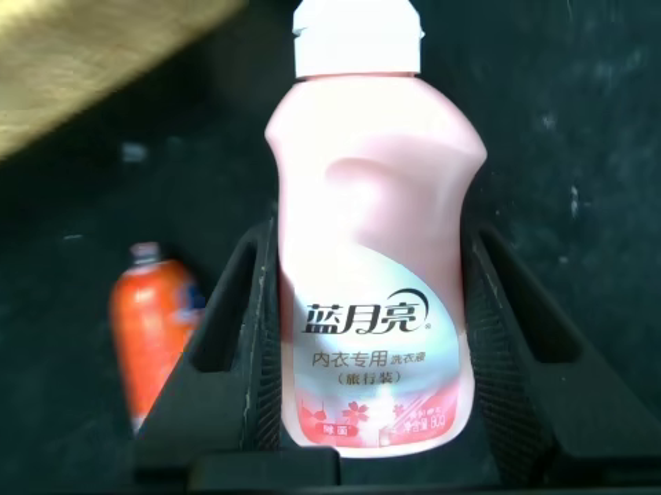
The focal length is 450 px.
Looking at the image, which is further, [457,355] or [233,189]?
[233,189]

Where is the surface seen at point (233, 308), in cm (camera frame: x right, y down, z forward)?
(-2.0, 1.3, 9.2)

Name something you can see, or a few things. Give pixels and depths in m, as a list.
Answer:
- white cap (358, 39): 0.093 m
- orange packet (152, 323): 0.146 m

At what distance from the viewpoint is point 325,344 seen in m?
0.100

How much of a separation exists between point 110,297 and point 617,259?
211 mm

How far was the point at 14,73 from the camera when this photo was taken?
4.67 inches

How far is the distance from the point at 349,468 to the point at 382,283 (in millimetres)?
132

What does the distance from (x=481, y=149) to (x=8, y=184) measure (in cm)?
15.9

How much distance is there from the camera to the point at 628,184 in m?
0.190

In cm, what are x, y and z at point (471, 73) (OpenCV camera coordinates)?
(5.5, -6.8, 17.4)

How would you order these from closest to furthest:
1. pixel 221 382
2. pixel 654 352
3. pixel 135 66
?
pixel 221 382, pixel 135 66, pixel 654 352

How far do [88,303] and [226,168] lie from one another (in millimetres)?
73

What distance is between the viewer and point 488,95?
176 millimetres

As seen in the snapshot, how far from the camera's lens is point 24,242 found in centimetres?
16.1

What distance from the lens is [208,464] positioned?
62 mm

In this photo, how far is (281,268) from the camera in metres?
0.102

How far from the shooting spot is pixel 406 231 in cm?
9.6

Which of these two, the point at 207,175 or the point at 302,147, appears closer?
the point at 302,147
